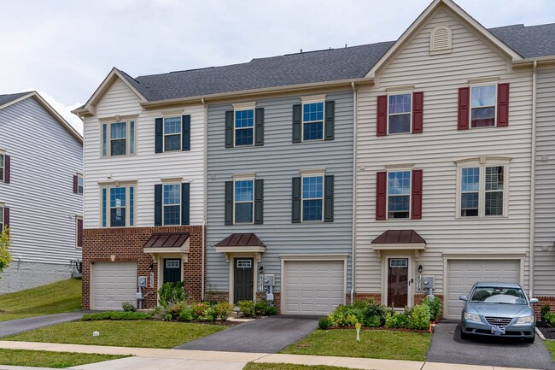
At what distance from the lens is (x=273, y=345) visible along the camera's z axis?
574 inches

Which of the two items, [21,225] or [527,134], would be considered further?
[21,225]

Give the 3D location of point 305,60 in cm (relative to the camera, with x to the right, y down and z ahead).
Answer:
(129, -581, 2539)

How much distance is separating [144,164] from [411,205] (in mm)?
11739

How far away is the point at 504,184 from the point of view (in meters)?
19.3

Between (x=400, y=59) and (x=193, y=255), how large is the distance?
38.0 ft

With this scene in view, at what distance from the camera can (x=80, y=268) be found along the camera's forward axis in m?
34.7

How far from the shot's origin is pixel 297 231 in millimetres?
21859

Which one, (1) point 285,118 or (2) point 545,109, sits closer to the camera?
(2) point 545,109

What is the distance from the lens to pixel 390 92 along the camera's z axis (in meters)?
21.0

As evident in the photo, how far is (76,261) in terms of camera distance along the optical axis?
34594 mm

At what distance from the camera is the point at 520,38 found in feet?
72.4

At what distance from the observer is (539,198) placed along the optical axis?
18906mm

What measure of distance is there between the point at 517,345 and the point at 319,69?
1400 cm

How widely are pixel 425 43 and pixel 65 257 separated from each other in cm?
2511

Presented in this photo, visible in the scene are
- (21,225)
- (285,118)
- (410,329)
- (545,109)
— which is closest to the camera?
(410,329)

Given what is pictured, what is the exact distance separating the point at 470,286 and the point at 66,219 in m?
25.1

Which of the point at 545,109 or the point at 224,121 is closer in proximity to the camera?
the point at 545,109

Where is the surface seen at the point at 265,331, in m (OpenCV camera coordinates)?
(-0.38, 4.54, 16.84)

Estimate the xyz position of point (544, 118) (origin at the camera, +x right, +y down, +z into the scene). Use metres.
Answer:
(9.31, -2.32, 19.02)

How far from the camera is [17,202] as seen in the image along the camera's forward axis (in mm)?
30359

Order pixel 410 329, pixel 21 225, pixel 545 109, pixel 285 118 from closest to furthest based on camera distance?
pixel 410 329 → pixel 545 109 → pixel 285 118 → pixel 21 225

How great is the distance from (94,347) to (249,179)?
10045mm
